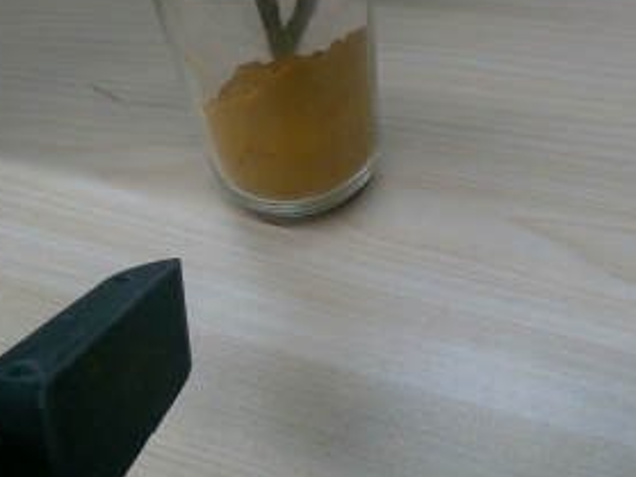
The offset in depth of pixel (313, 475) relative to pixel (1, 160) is -14.3 cm.
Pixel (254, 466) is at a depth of 16.8 cm.
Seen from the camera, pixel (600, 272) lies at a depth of 20.1 cm.
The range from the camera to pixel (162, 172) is 28.4 cm.
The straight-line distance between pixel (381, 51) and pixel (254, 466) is 28.6 cm.
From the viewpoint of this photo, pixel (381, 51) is 35.0 cm away.
